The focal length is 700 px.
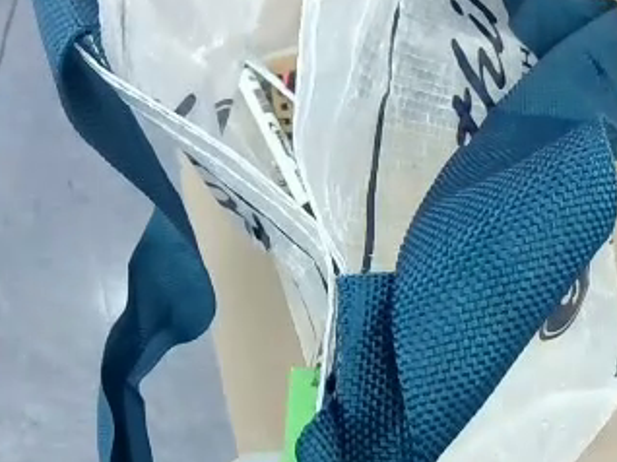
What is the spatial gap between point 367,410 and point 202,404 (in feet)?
3.881

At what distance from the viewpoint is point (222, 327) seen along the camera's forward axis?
419 millimetres

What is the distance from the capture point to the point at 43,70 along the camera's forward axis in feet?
4.623

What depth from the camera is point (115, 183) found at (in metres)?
1.377

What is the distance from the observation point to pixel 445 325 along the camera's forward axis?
0.388 ft

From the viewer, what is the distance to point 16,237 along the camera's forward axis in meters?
1.453

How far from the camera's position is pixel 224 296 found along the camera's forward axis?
41.8 cm

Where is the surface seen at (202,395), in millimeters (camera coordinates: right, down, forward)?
(-195, 296, 1246)

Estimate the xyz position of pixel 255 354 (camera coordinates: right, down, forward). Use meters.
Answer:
(-0.032, 0.074, 0.417)

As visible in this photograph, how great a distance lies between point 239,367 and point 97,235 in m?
1.054

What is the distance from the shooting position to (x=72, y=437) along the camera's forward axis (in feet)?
4.763

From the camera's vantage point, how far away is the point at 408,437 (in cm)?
11.4

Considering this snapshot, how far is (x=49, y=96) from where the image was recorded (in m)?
1.409

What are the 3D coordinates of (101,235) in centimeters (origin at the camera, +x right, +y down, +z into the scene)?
(-42.2, 0.9, 139.4)
